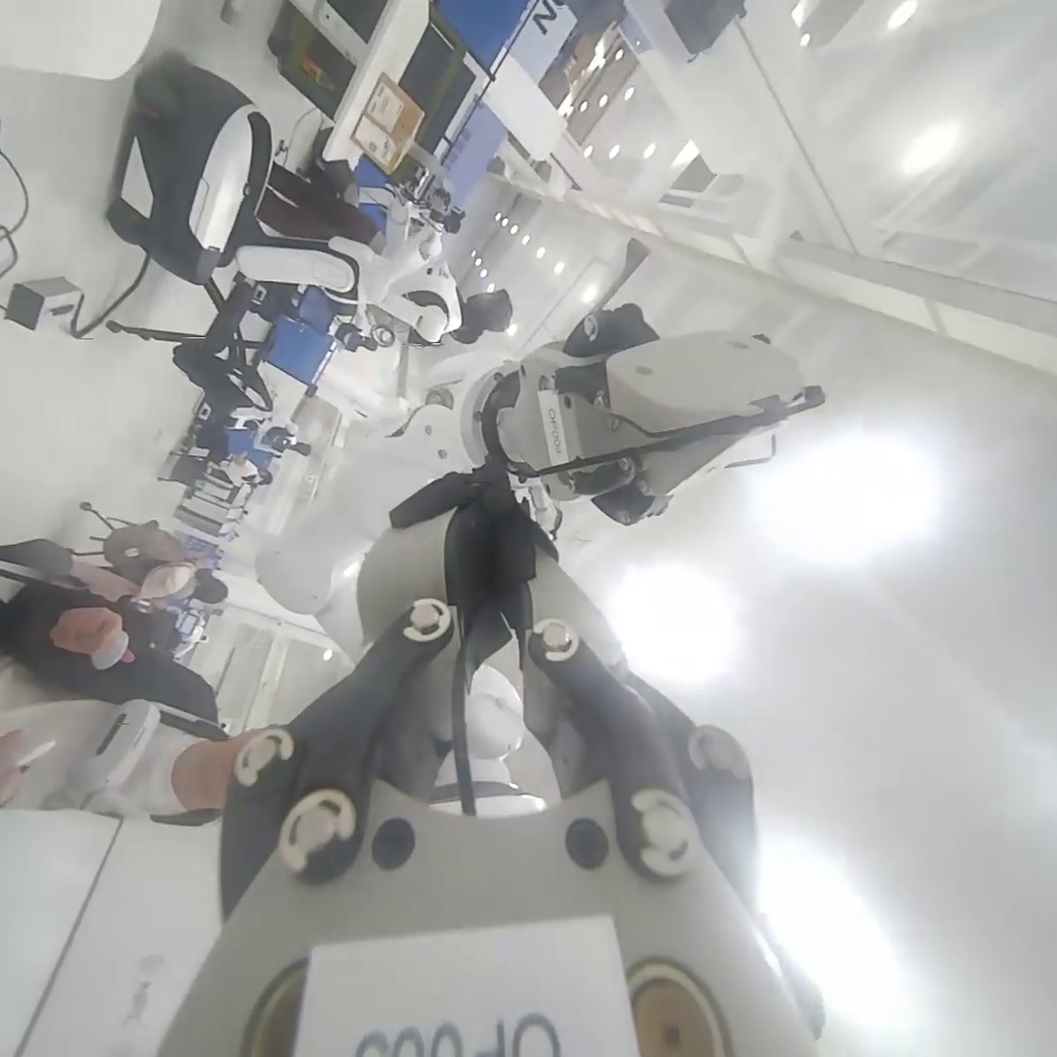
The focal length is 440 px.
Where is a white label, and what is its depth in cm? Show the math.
Location: (546, 989)
Opposite edges: (305, 986), (626, 986)
Apparent span = 626 − 305 = 321 px
Real span ≈ 3.4 cm
Depth = focal length × real span / apparent span = 440 × 3.4 / 321 = 4.7 cm
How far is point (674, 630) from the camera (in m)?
4.532
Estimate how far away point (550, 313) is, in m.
6.703
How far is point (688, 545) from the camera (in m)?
4.713
